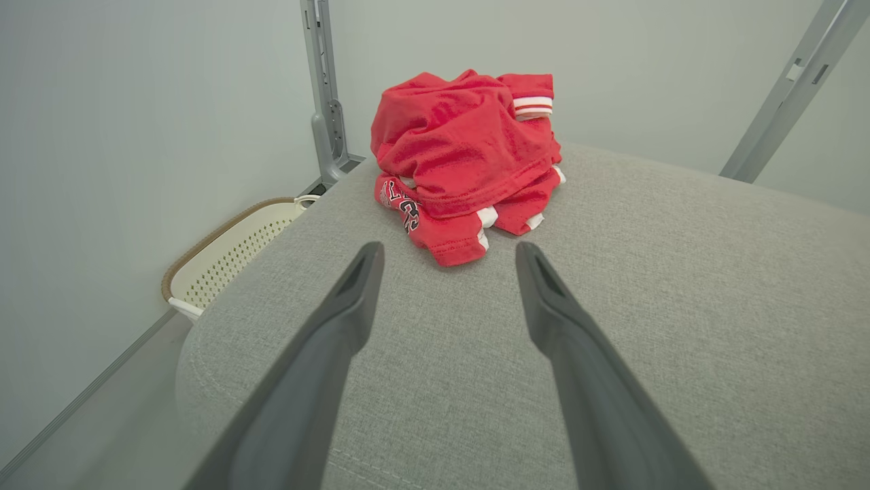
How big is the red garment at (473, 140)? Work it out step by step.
True size ≈ 19.0 cm
Edges: (373, 151), (552, 133)
Size in the image = √((552 − 373)² + (151 − 133)²) = 180 px
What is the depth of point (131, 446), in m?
0.458
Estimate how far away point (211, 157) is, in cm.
56.7
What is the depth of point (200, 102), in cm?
51.9
